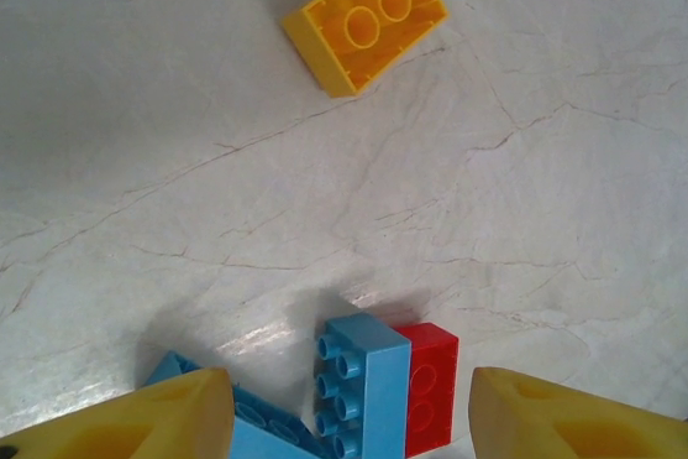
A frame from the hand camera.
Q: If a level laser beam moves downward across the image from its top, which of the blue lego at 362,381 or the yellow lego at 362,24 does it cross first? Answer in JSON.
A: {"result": "the yellow lego"}
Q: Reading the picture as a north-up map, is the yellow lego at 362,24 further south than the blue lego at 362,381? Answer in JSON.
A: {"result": "no"}
